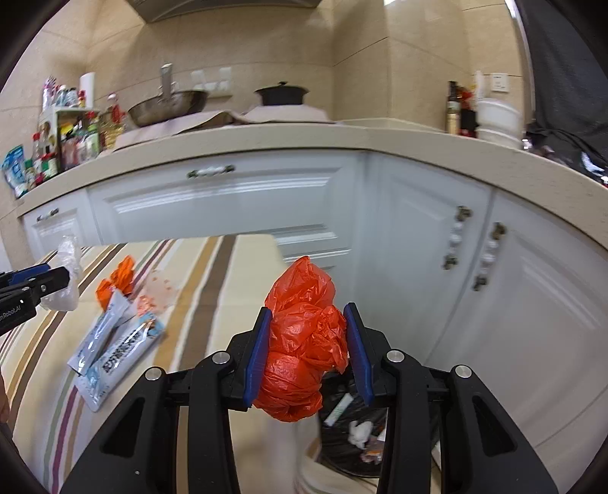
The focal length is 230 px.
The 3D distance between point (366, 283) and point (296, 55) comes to 1.099 m.
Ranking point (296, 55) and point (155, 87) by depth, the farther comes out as point (296, 55).
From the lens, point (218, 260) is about 0.369 m away.
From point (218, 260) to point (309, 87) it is 1.020 m.
